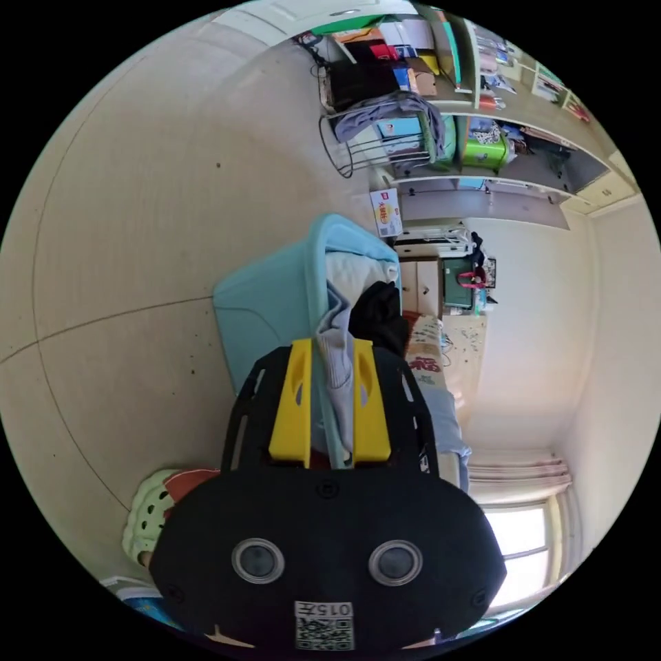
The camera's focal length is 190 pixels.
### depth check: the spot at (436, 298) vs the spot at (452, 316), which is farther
The spot at (452, 316)

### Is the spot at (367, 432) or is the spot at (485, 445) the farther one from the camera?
The spot at (485, 445)

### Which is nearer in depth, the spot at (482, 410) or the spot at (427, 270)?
The spot at (427, 270)

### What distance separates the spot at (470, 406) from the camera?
211 cm

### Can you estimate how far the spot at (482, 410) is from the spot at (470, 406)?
20 cm

